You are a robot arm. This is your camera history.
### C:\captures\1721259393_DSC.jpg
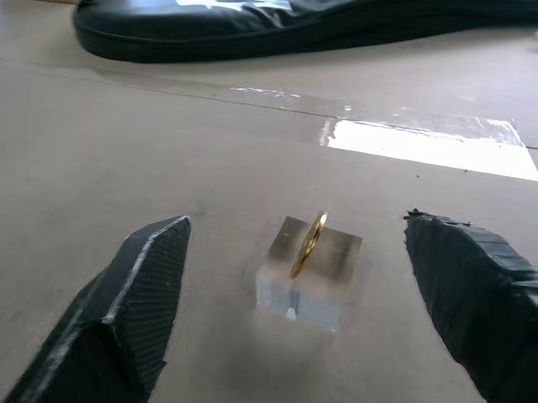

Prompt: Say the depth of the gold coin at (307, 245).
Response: 11.9 centimeters

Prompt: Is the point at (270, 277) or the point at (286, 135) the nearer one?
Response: the point at (270, 277)

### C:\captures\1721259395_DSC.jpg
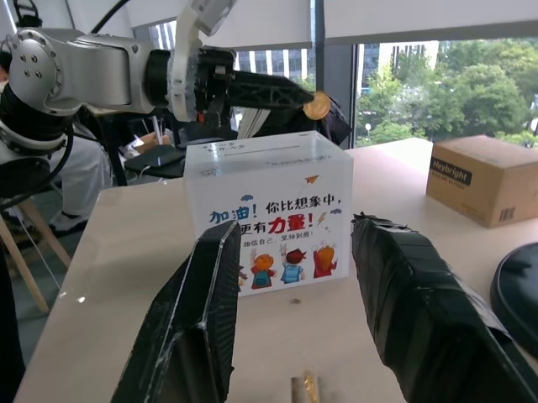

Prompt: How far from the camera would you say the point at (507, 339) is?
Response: 6.0 centimeters

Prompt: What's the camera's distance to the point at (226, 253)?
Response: 8.2 centimeters

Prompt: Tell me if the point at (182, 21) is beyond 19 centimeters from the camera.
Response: yes

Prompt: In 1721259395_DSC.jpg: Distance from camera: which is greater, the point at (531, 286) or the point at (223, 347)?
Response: the point at (531, 286)

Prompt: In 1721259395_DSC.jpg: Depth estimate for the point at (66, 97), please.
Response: 27.8 centimeters

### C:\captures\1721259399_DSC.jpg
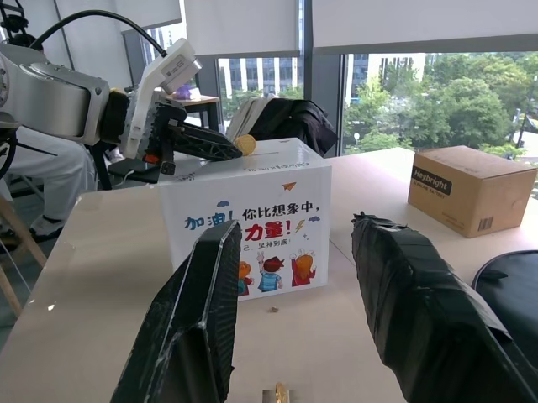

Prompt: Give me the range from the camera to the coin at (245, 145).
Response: 35.1 centimeters

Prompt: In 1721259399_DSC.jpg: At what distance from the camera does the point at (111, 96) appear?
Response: 30.2 centimeters

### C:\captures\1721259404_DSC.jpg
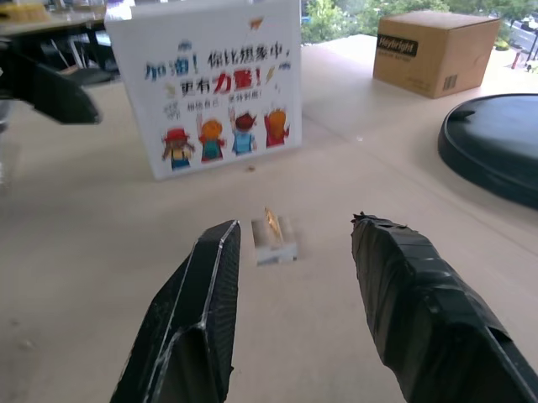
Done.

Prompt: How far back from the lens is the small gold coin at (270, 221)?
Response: 25.3 centimeters

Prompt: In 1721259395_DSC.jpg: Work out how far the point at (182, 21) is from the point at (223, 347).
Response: 25.1 centimeters

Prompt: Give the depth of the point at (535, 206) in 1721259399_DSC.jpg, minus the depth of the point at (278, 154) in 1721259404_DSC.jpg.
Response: 15.9 centimeters

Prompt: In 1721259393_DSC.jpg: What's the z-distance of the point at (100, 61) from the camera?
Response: 32.2 centimeters

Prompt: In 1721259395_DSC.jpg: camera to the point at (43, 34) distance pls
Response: 25.9 centimeters

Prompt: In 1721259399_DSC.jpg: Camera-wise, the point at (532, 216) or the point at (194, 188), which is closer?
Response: the point at (194, 188)

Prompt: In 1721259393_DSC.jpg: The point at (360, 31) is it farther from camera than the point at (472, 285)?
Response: yes

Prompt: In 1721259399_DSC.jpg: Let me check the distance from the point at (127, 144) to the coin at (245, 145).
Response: 11.7 centimeters

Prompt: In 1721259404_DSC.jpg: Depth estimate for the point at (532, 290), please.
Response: 20.3 centimeters

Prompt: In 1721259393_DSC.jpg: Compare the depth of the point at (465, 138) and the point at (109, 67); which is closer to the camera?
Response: the point at (465, 138)

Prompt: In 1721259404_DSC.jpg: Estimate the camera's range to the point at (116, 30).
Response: 24.7 centimeters

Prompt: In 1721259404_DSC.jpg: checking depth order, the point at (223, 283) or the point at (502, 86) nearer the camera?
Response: the point at (223, 283)

